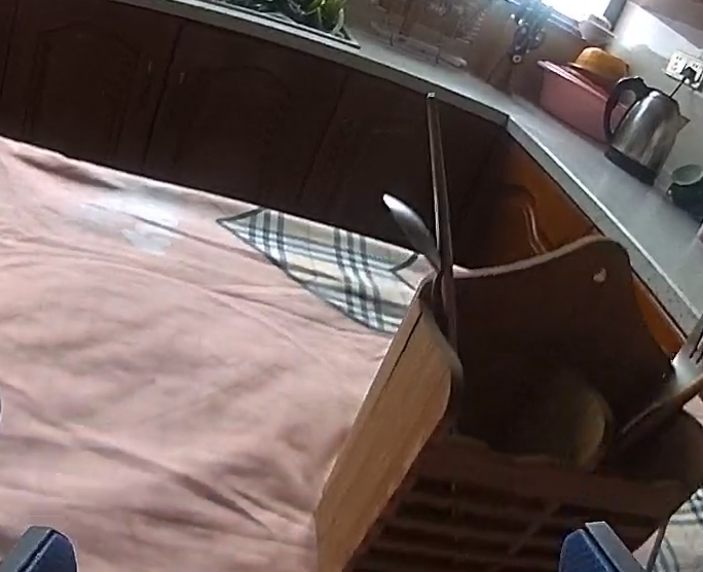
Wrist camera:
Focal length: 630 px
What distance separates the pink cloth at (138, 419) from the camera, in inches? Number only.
12.3
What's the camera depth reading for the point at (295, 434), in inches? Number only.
13.7
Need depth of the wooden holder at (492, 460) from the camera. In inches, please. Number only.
8.8
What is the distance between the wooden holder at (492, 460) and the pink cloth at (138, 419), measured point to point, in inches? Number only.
7.4
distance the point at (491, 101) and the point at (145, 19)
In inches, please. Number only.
30.8
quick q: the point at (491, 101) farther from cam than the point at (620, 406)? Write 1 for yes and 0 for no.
1
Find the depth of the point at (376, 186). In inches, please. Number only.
55.3
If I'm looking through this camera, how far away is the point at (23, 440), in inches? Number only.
10.6
